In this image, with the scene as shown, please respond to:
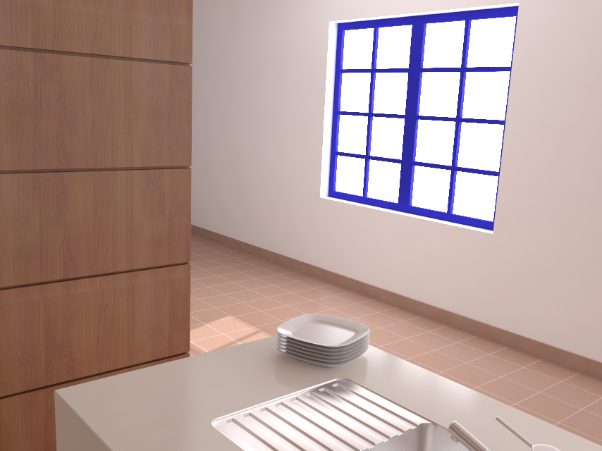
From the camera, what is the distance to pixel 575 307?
12.0ft

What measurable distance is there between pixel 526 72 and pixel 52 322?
302cm

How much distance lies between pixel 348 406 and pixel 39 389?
1.40 meters

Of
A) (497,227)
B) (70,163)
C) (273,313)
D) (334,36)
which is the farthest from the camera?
(334,36)

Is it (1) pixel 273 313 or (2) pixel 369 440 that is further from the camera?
(1) pixel 273 313

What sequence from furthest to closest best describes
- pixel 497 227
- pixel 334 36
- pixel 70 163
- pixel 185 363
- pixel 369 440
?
1. pixel 334 36
2. pixel 497 227
3. pixel 70 163
4. pixel 185 363
5. pixel 369 440

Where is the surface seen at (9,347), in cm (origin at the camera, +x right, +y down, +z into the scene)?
(-102, 43, 221)

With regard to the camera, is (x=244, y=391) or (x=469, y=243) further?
(x=469, y=243)

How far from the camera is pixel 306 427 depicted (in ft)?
4.34

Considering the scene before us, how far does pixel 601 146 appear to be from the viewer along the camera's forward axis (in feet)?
11.4

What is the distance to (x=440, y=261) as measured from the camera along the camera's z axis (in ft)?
14.5

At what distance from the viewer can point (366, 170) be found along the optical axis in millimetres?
5035

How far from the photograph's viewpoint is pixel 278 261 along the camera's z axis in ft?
19.2

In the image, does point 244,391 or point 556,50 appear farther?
point 556,50

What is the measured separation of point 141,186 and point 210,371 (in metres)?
1.07

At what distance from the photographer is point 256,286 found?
16.8ft

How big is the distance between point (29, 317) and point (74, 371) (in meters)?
0.29

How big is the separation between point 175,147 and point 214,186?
4.17 metres

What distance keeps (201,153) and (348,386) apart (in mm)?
5518

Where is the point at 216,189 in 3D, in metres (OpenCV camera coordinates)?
(-0.89, -0.37, 6.62)

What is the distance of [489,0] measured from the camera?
396 cm

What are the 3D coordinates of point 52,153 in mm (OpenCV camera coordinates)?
(-861, -250, 2191)

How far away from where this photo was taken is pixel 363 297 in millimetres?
4950
